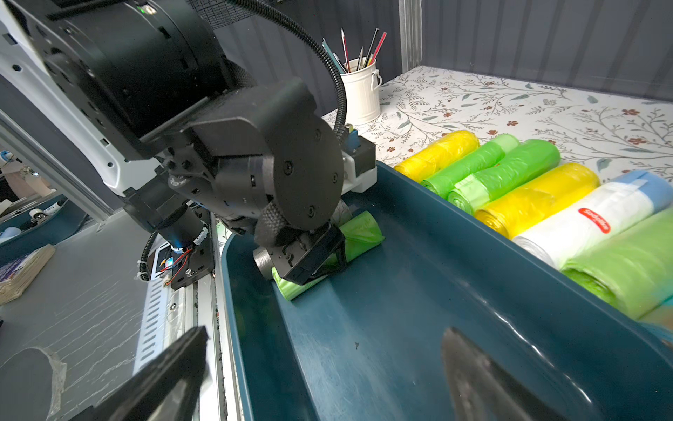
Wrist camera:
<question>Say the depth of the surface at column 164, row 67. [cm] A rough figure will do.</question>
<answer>Roughly 13 cm from the viewpoint.</answer>
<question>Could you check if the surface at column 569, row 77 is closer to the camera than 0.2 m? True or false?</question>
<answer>False</answer>
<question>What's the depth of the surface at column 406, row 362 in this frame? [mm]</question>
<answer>About 224 mm.</answer>
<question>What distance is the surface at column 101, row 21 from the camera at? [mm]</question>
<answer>That's 110 mm.</answer>
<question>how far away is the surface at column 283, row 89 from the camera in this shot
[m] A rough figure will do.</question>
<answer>Depth: 0.10 m.</answer>
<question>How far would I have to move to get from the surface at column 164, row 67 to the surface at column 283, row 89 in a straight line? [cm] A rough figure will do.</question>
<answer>About 7 cm apart.</answer>
